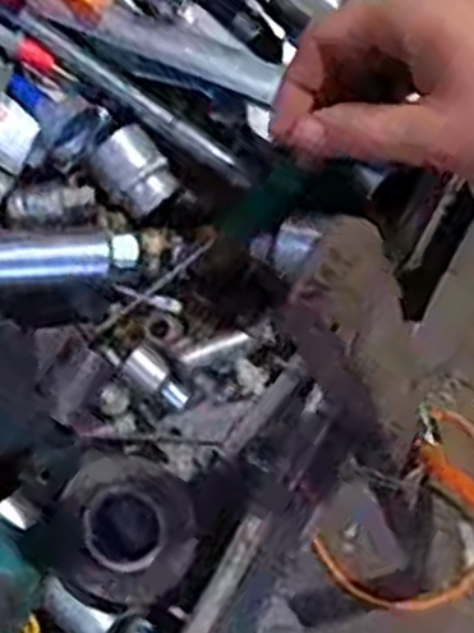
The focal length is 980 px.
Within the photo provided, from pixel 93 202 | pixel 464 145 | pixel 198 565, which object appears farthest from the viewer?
pixel 93 202

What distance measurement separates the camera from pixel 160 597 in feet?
1.434

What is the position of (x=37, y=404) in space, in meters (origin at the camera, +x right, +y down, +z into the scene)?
(-0.096, 0.042, 0.467)

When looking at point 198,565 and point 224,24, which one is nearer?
point 198,565

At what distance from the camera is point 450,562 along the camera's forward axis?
45.72 inches

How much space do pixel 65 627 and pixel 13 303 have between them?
0.155 metres

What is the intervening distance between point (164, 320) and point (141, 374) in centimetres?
3.1

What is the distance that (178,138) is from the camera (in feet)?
1.611

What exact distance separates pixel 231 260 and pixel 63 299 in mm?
87

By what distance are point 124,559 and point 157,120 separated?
21.3 cm

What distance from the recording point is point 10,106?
1.546 feet

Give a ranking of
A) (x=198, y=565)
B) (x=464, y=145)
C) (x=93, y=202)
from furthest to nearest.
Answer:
(x=93, y=202)
(x=198, y=565)
(x=464, y=145)

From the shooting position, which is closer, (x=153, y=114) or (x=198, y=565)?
(x=198, y=565)

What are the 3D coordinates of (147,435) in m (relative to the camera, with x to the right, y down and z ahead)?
(-0.044, 0.058, 0.480)

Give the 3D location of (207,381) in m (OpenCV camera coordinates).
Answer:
(-0.015, 0.032, 0.488)

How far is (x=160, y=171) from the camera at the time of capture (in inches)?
18.99

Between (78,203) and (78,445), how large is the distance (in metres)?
0.119

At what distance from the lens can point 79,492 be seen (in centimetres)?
44.2

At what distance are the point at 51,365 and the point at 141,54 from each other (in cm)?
16.2

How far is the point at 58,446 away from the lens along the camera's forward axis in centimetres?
46.4

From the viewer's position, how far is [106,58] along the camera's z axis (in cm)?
49.2

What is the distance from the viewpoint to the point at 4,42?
18.60 inches
